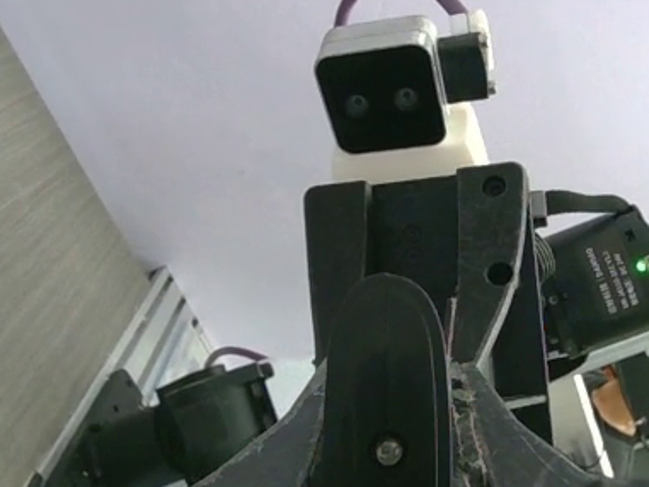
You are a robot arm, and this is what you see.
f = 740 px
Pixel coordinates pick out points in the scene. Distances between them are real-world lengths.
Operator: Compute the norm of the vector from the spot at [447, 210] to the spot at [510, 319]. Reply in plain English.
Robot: Straight-line distance, the spot at [447, 210] to the spot at [510, 319]: 4 cm.
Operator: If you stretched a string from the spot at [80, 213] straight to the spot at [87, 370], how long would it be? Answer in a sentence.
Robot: The estimated distance from the spot at [87, 370] to the spot at [80, 213] is 17 cm.
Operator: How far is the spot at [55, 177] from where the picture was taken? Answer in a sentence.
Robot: The photo places the spot at [55, 177] at a depth of 72 cm.
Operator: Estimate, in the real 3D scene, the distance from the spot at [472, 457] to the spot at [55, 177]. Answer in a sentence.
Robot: Going straight from the spot at [472, 457] to the spot at [55, 177] covers 69 cm.
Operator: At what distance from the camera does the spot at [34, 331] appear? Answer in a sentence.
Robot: The photo places the spot at [34, 331] at a depth of 59 cm.
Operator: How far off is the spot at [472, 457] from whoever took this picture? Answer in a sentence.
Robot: In camera coordinates, the spot at [472, 457] has a depth of 9 cm.
